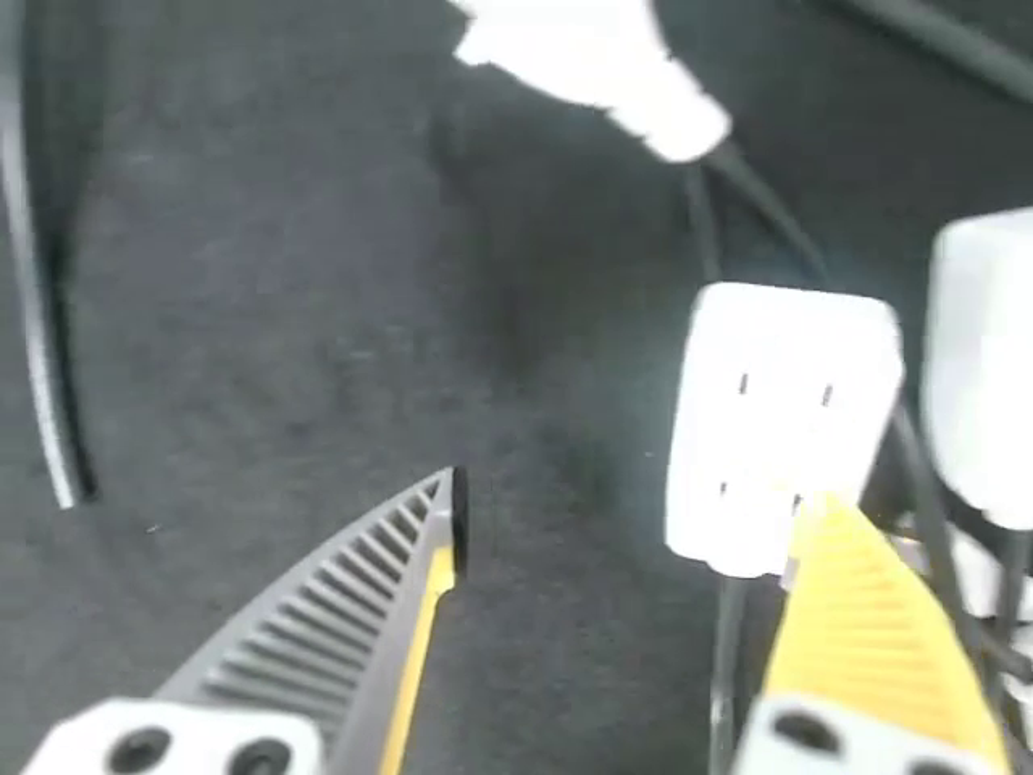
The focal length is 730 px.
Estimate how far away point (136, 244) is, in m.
0.129
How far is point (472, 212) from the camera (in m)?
0.126
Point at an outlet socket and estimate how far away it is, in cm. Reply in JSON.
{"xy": [773, 420], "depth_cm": 11.7}
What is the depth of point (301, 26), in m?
0.114
